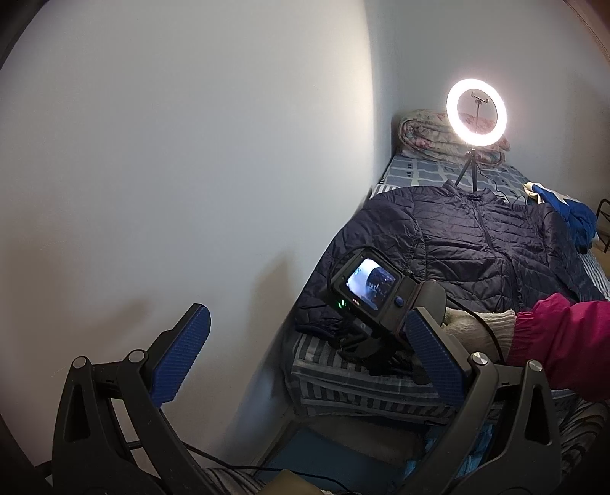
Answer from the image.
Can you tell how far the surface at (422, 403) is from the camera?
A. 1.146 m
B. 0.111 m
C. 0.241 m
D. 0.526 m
C.
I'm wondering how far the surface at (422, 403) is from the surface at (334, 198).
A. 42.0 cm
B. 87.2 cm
A.
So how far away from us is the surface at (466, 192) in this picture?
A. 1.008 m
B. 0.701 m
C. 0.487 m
B.
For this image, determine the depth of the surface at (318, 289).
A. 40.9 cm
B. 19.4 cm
A.
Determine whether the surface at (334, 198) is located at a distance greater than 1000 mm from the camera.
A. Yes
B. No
B.
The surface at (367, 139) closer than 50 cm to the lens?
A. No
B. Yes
A.
